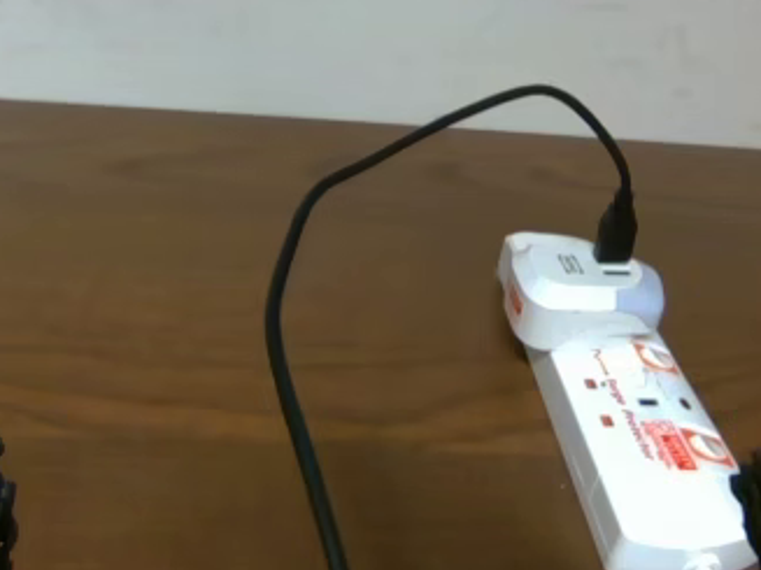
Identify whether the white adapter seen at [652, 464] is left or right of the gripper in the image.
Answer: Right
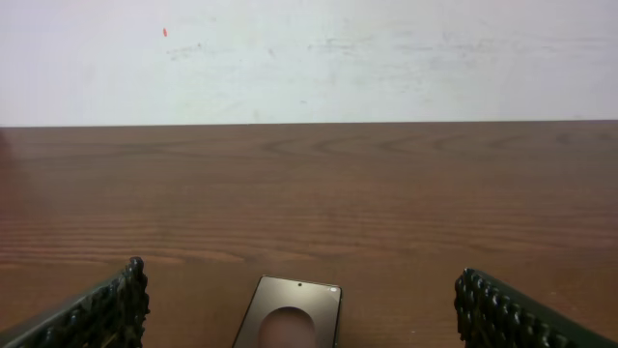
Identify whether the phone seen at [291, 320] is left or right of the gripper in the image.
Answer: Left
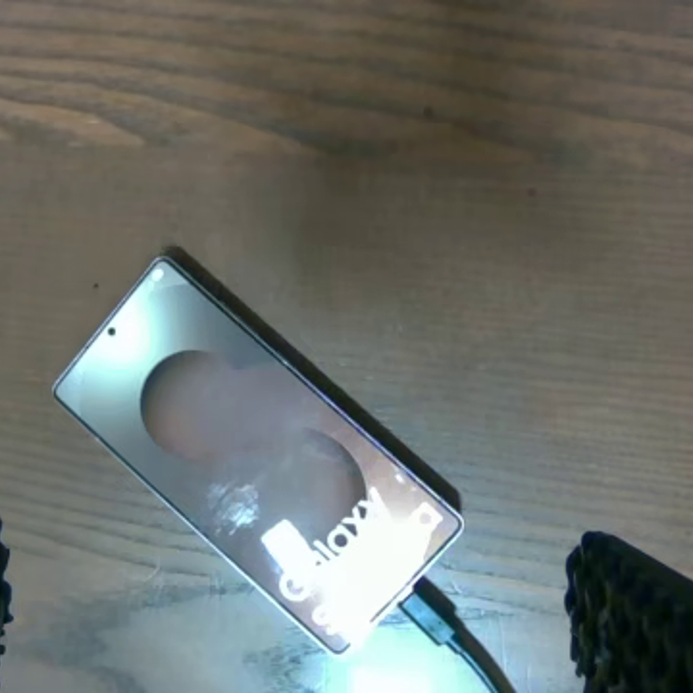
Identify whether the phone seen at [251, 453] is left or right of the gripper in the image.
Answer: Left
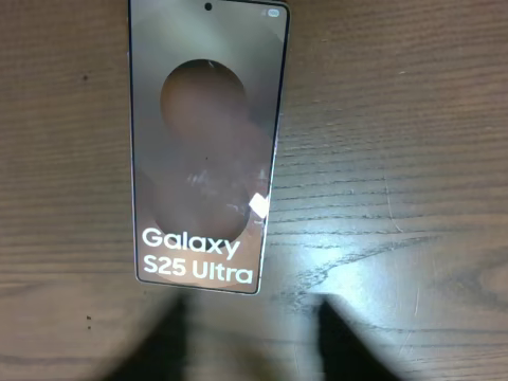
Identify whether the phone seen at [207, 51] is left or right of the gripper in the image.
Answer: Left
